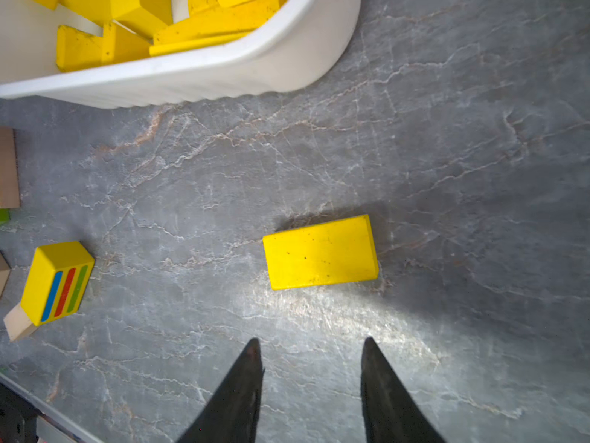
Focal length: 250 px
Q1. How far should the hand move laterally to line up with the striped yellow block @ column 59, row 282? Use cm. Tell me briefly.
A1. 20.0 cm left, roughly.

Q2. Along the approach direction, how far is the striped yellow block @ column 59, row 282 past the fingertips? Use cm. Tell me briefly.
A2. It's 9.3 cm.

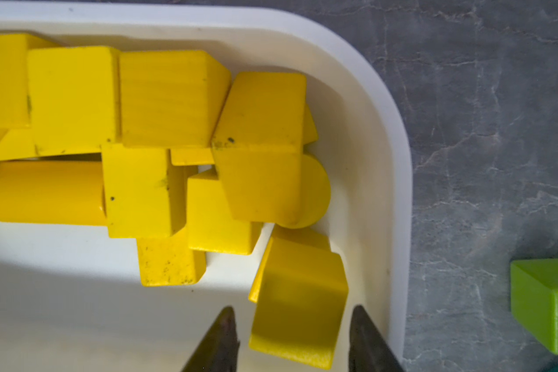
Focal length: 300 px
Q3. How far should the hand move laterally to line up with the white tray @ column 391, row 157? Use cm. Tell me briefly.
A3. 3.0 cm right, roughly.

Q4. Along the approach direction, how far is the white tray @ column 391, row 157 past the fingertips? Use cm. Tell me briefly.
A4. It's 1.7 cm.

